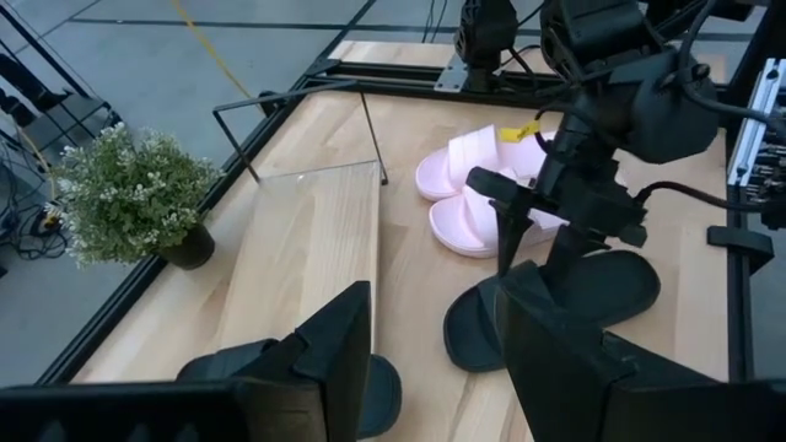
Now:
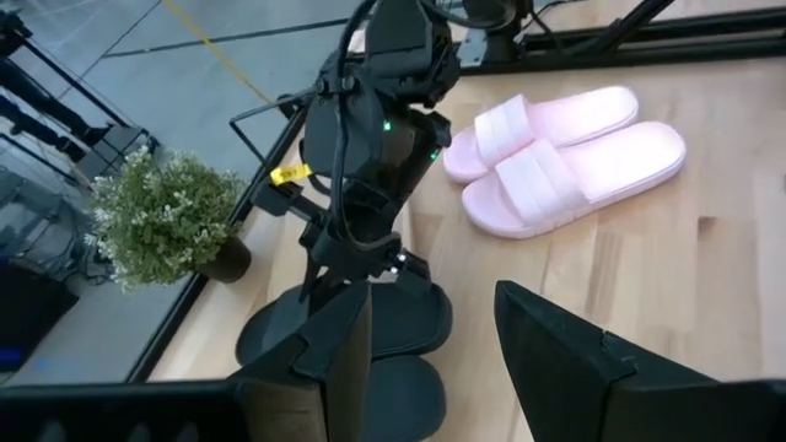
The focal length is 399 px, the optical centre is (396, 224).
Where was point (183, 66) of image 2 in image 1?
[158, 45]
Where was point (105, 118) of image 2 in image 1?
[62, 84]
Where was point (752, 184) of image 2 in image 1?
[680, 232]
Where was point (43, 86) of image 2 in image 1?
[1, 39]
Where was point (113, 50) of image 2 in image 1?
[81, 16]
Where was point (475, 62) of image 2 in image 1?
[455, 88]
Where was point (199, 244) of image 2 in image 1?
[167, 227]
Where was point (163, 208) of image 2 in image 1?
[135, 186]
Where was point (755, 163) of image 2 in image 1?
[685, 215]
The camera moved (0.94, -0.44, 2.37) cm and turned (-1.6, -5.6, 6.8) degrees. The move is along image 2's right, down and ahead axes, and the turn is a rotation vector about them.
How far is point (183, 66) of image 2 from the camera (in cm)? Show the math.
In image 1: (158, 45)
Lens distortion: small
With the camera's turn undone = (158, 45) rotated by (1.6, 5.6, -6.8) degrees = (187, 68)
Disparity in x = 187 - 183 = 4 px, too small to triangulate
Depth ≈ 321.7 cm
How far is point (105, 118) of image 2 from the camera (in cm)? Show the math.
In image 1: (62, 84)
Lens distortion: small
With the camera's turn undone = (62, 84) rotated by (1.6, 5.6, -6.8) degrees = (108, 118)
Disparity in x = 108 - 105 = 3 px, too small to triangulate
Depth ≈ 290.4 cm
